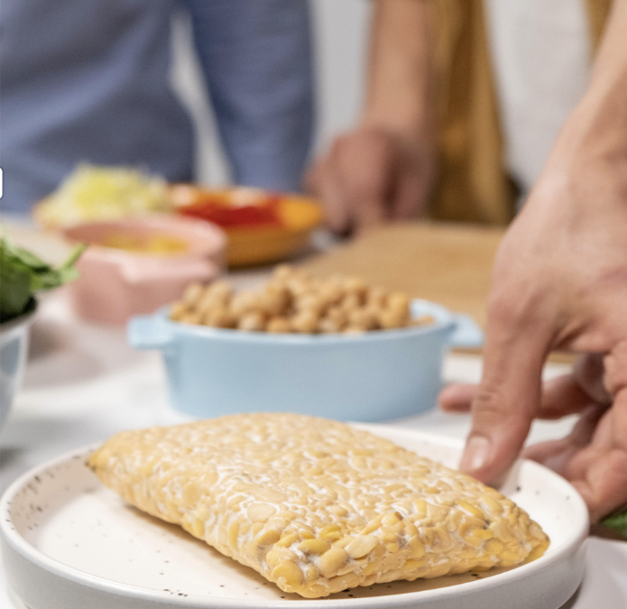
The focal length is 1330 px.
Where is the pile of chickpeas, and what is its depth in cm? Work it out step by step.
Location: (296, 305)
Endpoints: (173, 303), (431, 319)
Size in the image = sqrt((431 - 173)^2 + (319 - 303)^2) = 258 px
Physical size: about 12.0 cm
Depth = focal length * physical size / size in the image = 1330 * 12.0 / 258 = 61.9 cm
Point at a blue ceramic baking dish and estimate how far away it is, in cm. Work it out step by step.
Location: (304, 368)
Endpoints: (133, 346), (480, 344)
Size in the image = sqrt((480 - 133)^2 + (346 - 344)^2) = 347 px
Physical size: about 15.6 cm
Depth = focal length * physical size / size in the image = 1330 * 15.6 / 347 = 59.8 cm
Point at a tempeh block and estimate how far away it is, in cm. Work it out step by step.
Location: (316, 500)
Endpoints: (92, 456), (547, 543)
Size in the image = sqrt((547 - 92)^2 + (543 - 456)^2) = 463 px
Physical size: about 15.4 cm
Depth = focal length * physical size / size in the image = 1330 * 15.4 / 463 = 44.2 cm
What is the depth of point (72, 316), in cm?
80.2
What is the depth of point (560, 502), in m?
0.47
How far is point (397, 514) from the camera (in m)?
0.43
